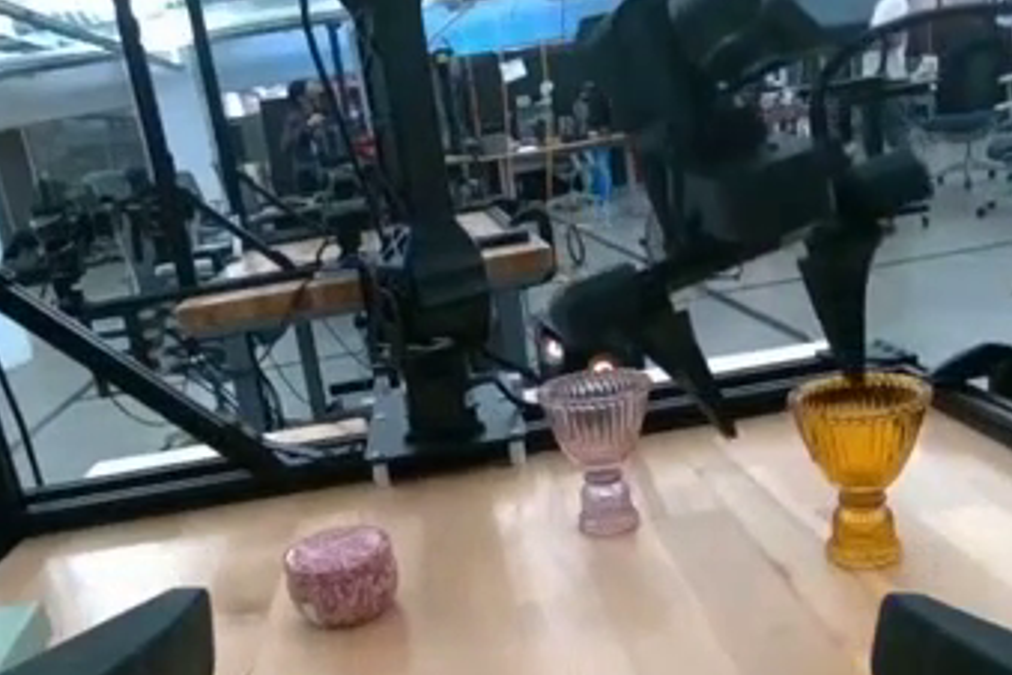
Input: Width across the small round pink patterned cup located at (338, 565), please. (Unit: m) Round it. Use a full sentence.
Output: Width-wise, the small round pink patterned cup located at (338, 565) comes in at 0.06 meters.
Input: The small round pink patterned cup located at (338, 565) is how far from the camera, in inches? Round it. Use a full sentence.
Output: Looking through the camera, the small round pink patterned cup located at (338, 565) is about 21 inches away.
